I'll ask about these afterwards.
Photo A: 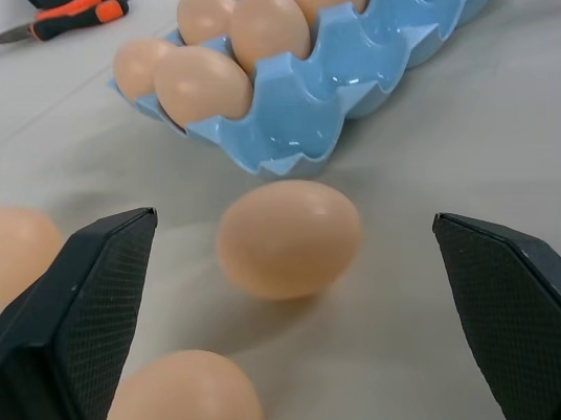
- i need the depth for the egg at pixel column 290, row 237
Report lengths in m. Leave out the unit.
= 0.121
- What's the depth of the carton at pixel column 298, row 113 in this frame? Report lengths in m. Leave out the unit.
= 0.179
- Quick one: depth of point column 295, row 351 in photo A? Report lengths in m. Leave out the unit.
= 0.131
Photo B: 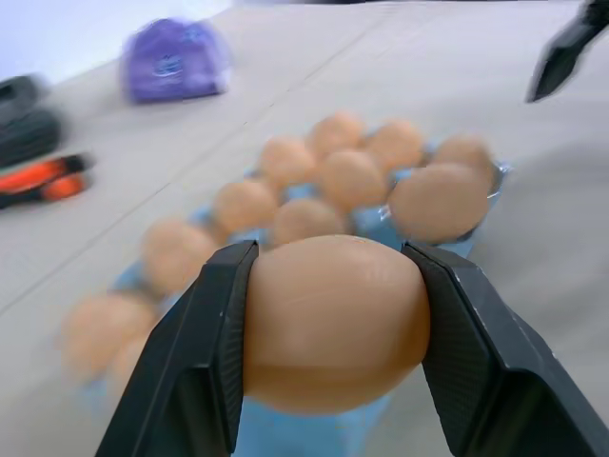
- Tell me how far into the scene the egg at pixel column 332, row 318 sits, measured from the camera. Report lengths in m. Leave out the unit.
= 0.079
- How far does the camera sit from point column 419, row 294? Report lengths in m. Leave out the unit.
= 0.084
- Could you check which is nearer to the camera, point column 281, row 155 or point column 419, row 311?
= point column 419, row 311
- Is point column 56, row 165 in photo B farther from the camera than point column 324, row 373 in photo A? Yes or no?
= yes
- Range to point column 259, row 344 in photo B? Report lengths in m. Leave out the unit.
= 0.079
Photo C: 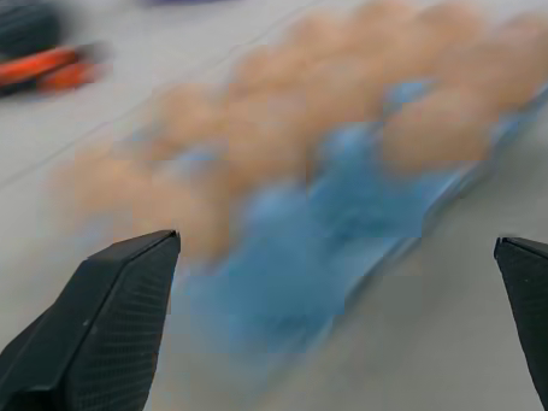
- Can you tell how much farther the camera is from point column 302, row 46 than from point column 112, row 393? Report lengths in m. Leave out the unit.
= 0.198
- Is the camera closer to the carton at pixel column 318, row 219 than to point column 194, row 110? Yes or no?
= yes
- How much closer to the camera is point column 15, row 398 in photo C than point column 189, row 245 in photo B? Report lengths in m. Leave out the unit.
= 0.135
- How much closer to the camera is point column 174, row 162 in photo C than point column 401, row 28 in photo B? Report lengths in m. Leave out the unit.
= 0.388
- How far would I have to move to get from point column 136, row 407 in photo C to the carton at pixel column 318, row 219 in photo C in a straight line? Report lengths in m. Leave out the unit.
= 0.110
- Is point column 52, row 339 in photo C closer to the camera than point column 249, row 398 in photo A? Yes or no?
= yes
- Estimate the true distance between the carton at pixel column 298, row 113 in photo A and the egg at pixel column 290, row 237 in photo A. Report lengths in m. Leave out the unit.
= 0.077
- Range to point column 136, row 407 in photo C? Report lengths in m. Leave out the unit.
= 0.078
